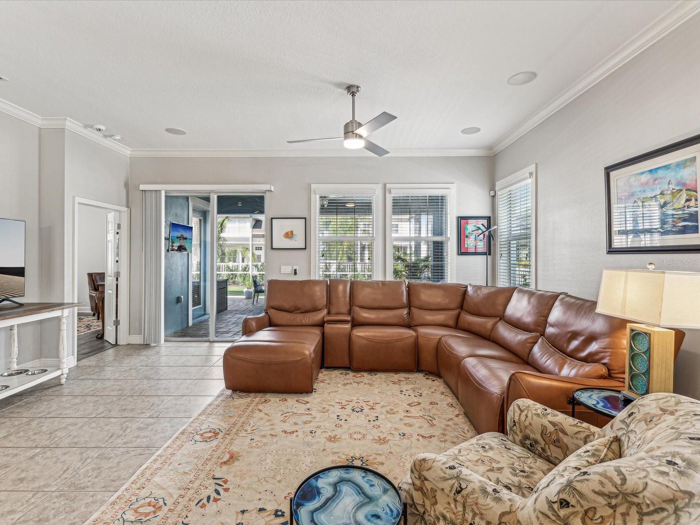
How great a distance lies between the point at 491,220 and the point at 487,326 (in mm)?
1892

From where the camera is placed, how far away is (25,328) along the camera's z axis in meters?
3.59

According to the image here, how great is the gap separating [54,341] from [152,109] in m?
2.80

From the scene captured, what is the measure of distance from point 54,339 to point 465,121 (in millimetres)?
5265

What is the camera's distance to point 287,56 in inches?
99.5

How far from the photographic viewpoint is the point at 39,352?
12.2 feet

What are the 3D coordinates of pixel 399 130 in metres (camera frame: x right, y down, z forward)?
(0.60, -1.61, 4.05)

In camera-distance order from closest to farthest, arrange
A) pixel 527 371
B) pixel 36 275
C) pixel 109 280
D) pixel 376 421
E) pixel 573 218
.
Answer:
pixel 527 371 < pixel 376 421 < pixel 573 218 < pixel 36 275 < pixel 109 280

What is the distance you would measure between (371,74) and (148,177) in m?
3.82

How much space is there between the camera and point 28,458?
2064 mm

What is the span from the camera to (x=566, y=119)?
3.13 meters

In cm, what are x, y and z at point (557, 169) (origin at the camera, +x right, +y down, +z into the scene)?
(206, -92, 328)

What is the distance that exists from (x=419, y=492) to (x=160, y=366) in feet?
12.0

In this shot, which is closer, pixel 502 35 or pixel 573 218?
pixel 502 35

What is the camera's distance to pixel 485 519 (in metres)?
0.98

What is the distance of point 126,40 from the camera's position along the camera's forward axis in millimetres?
2350

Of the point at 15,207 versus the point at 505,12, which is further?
the point at 15,207

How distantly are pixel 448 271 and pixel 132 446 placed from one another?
4.07 metres

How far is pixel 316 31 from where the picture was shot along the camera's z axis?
2.25 meters

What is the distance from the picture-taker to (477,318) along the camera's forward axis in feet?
12.2

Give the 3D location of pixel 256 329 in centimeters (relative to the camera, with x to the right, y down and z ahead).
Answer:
(-108, 77, 381)

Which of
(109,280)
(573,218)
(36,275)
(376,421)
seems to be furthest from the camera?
(109,280)

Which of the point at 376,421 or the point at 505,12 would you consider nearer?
the point at 505,12
